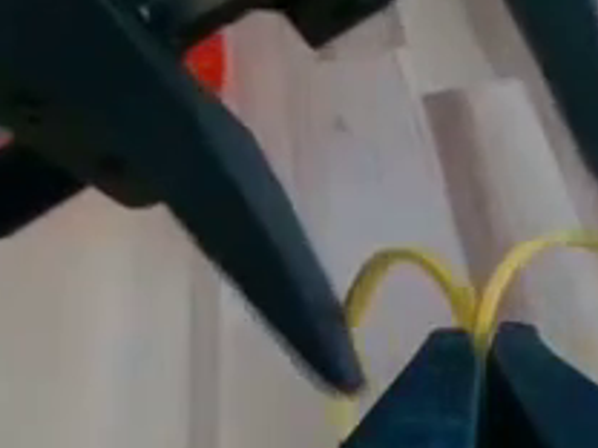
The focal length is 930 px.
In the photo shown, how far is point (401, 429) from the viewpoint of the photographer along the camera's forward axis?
7.7 cm

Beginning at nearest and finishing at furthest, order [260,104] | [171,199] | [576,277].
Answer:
[171,199] < [576,277] < [260,104]

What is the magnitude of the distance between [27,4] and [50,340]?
213mm

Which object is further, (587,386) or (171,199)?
(171,199)

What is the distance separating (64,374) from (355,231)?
0.113 metres

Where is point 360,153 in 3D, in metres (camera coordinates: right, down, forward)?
(0.026, -0.029, 0.381)

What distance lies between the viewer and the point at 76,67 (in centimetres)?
14.5

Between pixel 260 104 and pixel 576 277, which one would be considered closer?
pixel 576 277

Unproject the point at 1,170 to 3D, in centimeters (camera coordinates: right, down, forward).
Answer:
(-5.9, -1.1, 19.3)

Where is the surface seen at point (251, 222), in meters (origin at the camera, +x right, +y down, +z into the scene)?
(-0.006, 0.000, 0.137)

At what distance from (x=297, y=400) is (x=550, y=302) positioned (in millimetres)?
90

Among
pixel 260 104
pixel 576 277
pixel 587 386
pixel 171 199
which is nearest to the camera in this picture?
pixel 587 386

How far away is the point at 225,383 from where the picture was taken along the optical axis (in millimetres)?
309

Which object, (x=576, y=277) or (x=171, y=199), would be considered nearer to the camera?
(x=171, y=199)

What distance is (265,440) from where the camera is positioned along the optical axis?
0.952 ft

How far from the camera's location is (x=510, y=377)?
8.7cm

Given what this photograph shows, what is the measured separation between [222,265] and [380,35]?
325mm

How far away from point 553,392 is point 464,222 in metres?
0.262

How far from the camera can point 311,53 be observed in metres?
0.441

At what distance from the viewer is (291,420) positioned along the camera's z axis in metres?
0.294

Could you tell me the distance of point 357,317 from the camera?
1.030ft

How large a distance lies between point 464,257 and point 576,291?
42mm

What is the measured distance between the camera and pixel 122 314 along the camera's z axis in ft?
1.120
